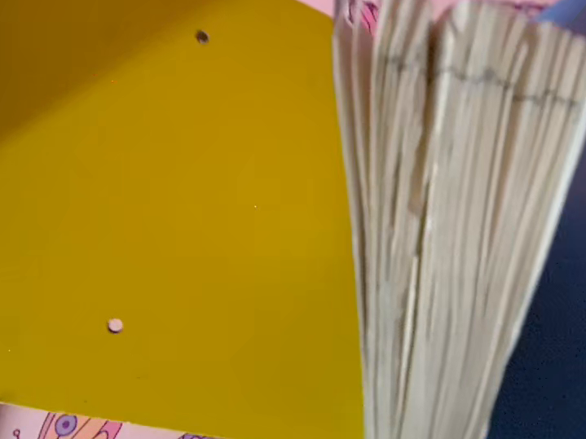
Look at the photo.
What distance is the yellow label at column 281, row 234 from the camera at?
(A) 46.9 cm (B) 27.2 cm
(B)
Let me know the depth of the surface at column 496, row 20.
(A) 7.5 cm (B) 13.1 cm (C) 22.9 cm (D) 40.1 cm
(A)
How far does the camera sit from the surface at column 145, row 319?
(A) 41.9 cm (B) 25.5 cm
(B)
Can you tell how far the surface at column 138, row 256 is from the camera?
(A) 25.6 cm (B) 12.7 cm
(A)
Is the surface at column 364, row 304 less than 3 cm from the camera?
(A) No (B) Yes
(A)
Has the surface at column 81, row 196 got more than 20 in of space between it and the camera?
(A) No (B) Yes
(A)
